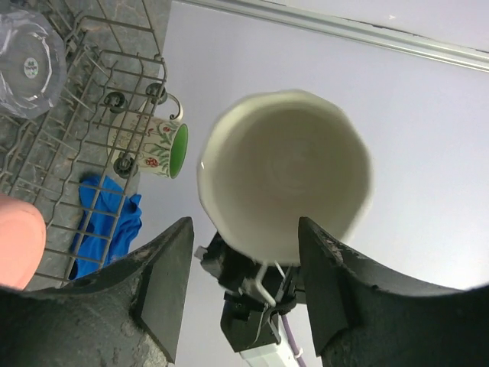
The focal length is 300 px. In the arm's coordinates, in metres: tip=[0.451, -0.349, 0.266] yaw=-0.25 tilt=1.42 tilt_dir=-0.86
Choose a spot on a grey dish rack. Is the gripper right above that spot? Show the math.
Grey dish rack: at (33, 148)
Going straight down, the gripper lands at: (221, 217)
Offset right in the image ≈ 0.028 m (measured parallel to the ground, though from here the point appears left of the landing spot)
Offset up in the image ≈ -0.168 m (measured parallel to the ground, though from here the point appears above the landing spot)
Image right, in the arm's axes = (cos(yaw), sin(yaw)) = (cos(-0.25), sin(-0.25)) = (0.969, -0.247)
Image up, in the arm's axes = (-sin(yaw), cos(yaw)) = (0.247, 0.969)
Move = offset right · image right + offset up · image up = 0.028 · (0.969, -0.247) + (-0.168) · (0.247, 0.969) = (-0.014, -0.170) m
Target = tip + move = (0.451, -0.349) + (-0.014, -0.170) = (0.437, -0.519) m
Distance to move = √((-0.014)² + (-0.170)²) = 0.171 m
Lined up (within 0.02 m)? 0.171 ≥ 0.02, so no
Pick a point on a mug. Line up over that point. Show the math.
Mug: at (284, 158)
Going straight down, the gripper lands at: (221, 217)
Offset right in the image ≈ 0.038 m
Offset up in the image ≈ -0.020 m (measured parallel to the ground, though from here the point appears above the landing spot)
Image right, in the arm's axes = (cos(yaw), sin(yaw)) = (cos(-0.25), sin(-0.25)) = (0.969, -0.247)
Image up, in the arm's axes = (-sin(yaw), cos(yaw)) = (0.247, 0.969)
Move = offset right · image right + offset up · image up = 0.038 · (0.969, -0.247) + (-0.020) · (0.247, 0.969) = (0.032, -0.029) m
Target = tip + move = (0.451, -0.349) + (0.032, -0.029) = (0.483, -0.378) m
Distance to move = √(0.032² + (-0.029)²) = 0.043 m
Lined up already (within 0.02 m)? 0.043 ≥ 0.02, so no
